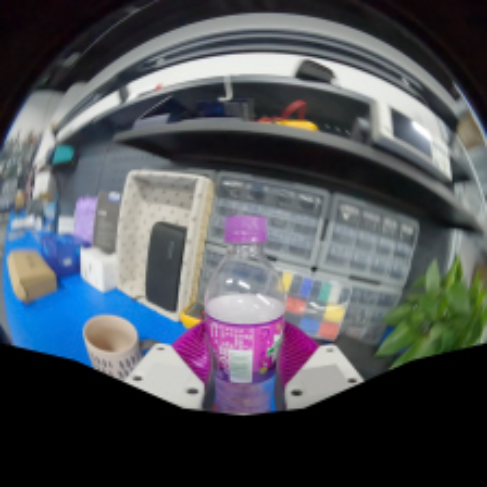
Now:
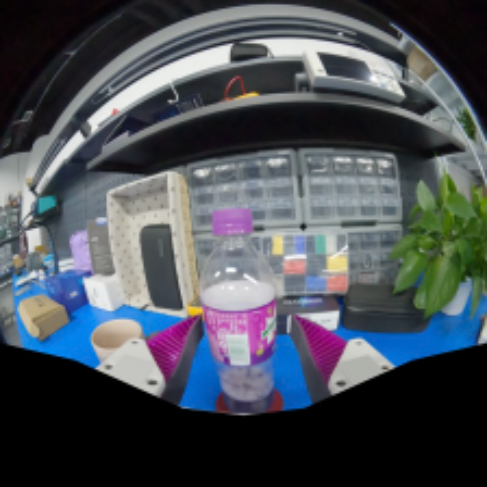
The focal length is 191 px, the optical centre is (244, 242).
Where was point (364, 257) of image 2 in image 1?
[359, 311]
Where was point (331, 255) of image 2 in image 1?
[331, 305]
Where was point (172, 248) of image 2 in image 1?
[183, 255]
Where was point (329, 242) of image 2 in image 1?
[333, 292]
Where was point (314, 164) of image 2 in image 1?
[344, 212]
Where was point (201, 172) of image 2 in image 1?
[231, 184]
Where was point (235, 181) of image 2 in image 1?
[263, 205]
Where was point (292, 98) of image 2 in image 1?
[348, 147]
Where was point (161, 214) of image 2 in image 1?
[179, 212]
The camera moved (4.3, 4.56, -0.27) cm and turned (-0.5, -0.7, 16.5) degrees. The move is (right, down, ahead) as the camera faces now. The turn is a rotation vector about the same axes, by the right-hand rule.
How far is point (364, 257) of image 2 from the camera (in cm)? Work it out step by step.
Match in image 1: (359, 311)
Lens distortion: too large to triangulate
Estimated depth ~ 40.6 cm
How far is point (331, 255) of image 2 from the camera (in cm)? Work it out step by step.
Match in image 1: (331, 305)
Lens distortion: too large to triangulate
Estimated depth ~ 37.0 cm
